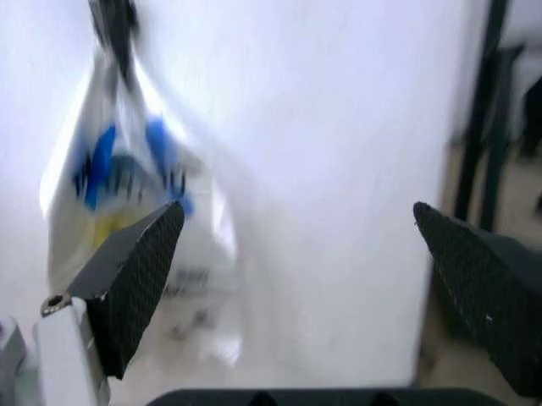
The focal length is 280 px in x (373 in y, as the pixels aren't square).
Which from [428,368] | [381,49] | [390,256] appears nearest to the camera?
[381,49]

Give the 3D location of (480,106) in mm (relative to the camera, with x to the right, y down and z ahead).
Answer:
(607, -215, 774)

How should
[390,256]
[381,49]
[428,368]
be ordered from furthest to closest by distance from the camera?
1. [428,368]
2. [390,256]
3. [381,49]

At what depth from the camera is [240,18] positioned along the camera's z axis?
383 mm

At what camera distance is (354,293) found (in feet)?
1.672

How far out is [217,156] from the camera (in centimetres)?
42.9

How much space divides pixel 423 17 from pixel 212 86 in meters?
0.319

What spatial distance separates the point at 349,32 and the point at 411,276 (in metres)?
0.342

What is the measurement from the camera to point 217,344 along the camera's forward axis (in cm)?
45.2

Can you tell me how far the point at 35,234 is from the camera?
44.4 centimetres

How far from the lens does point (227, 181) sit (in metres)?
0.440

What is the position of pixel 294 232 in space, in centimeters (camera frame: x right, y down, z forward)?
(4.5, 3.3, 47.0)

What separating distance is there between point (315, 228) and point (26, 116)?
18.02 inches

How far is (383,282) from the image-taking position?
50.9 centimetres

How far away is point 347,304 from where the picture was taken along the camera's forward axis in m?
0.515

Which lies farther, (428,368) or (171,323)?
(428,368)

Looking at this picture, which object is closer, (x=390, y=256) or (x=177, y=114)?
(x=177, y=114)

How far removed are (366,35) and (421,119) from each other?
0.137 metres

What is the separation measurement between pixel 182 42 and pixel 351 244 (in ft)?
1.191

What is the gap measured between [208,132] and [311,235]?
21.2 cm

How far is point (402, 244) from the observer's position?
49.2 cm

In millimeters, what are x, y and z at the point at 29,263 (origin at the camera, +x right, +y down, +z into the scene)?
(-400, 72, 456)

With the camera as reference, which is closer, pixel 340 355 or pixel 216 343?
pixel 216 343
